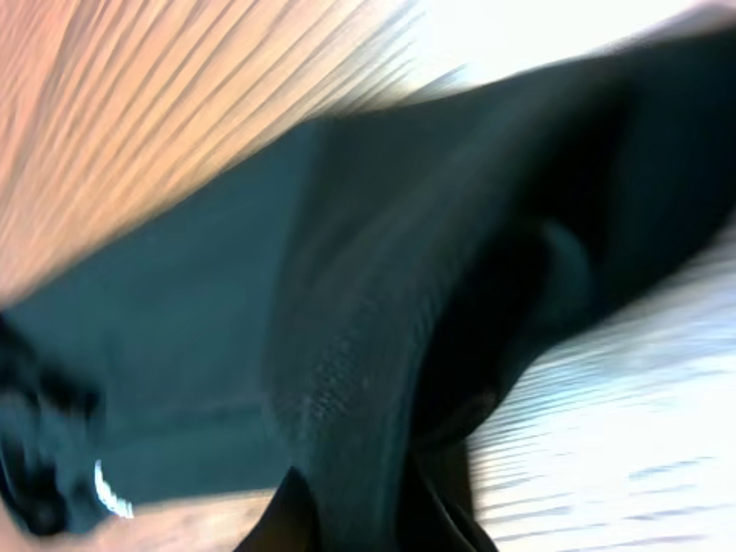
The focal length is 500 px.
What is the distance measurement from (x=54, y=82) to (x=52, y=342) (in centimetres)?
17.6

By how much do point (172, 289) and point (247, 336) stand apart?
2.09 inches

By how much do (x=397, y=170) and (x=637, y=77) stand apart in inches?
3.11

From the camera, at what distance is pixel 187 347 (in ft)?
0.90

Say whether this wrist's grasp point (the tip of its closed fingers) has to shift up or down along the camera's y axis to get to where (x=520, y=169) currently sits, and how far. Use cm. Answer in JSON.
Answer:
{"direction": "up", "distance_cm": 6.6}

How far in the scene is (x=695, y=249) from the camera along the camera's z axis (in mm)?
153

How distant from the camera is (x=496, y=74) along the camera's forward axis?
6.35 inches

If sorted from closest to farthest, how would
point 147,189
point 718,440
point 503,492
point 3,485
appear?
point 718,440, point 503,492, point 147,189, point 3,485

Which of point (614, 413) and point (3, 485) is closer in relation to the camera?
point (614, 413)

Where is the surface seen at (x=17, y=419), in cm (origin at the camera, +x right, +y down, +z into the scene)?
(-24.9, 10.2, 34.4)

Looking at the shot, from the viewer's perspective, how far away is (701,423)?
0.569ft

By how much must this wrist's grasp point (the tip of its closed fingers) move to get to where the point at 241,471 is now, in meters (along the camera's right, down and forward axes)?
(-0.071, 0.080, 0.194)

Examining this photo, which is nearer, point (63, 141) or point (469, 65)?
point (469, 65)

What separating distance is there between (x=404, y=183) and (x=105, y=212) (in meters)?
0.18

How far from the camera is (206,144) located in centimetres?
22.4

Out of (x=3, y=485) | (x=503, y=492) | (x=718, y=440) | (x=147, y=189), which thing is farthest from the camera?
(x=3, y=485)

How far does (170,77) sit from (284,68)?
6.2 centimetres

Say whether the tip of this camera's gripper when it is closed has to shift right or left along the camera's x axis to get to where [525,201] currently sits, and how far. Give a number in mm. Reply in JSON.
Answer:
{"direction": "right", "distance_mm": 50}

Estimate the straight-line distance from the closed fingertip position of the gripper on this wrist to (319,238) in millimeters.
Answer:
121

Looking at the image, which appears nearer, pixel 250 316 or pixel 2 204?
pixel 250 316

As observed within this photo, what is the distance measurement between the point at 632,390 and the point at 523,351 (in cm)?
4.0

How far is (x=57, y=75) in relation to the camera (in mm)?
251

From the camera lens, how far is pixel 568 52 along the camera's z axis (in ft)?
0.49

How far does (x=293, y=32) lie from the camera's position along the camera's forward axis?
0.19m

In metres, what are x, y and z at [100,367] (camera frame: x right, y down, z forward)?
(-0.175, 0.060, 0.319)

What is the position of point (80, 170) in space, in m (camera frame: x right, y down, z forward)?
(-0.160, -0.058, 0.270)

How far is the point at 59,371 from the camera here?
13.36 inches
